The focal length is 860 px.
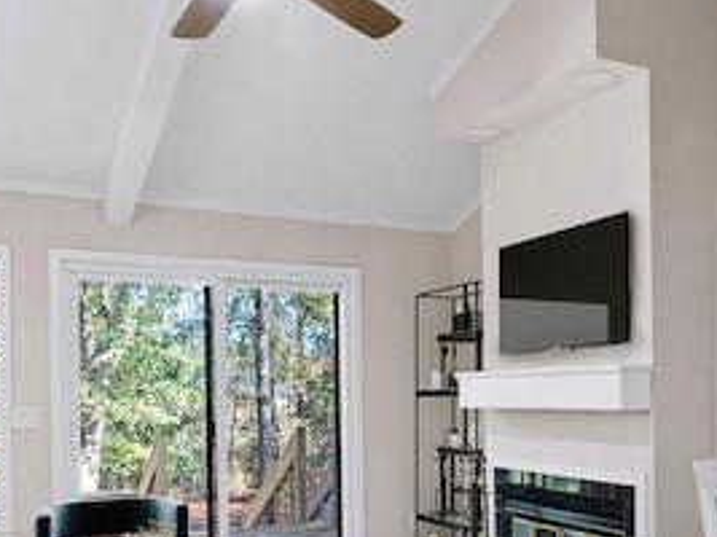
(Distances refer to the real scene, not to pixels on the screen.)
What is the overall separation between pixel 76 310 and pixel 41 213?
56 cm

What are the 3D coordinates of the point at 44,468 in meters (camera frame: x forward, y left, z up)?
(4.85, 1.72, -1.12)

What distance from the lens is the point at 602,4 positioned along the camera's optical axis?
11.8 feet

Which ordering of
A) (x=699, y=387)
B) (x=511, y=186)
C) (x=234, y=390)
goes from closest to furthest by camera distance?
1. (x=699, y=387)
2. (x=511, y=186)
3. (x=234, y=390)

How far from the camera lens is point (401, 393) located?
19.3ft

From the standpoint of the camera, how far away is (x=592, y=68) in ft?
12.0

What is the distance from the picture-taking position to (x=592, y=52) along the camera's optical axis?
355 centimetres

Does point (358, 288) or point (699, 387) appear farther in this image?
point (358, 288)

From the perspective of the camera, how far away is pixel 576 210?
4.03 metres

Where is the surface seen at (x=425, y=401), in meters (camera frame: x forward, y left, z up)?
(6.00, -0.48, -0.94)

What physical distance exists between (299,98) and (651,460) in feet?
8.61

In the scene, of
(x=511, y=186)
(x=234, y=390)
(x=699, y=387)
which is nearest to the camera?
(x=699, y=387)

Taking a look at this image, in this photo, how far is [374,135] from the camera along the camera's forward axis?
16.9ft

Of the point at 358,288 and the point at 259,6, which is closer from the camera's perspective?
the point at 259,6

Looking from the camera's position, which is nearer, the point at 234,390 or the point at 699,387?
the point at 699,387

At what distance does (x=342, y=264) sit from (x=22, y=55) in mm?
2377

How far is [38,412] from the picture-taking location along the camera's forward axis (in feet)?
16.0

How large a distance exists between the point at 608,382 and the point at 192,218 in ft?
9.49

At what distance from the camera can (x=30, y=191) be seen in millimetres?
5023

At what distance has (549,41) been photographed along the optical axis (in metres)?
3.84

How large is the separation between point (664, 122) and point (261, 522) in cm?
348

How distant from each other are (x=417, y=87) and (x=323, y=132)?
2.04 ft

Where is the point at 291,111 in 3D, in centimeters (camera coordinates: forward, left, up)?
(488, 34, 83)
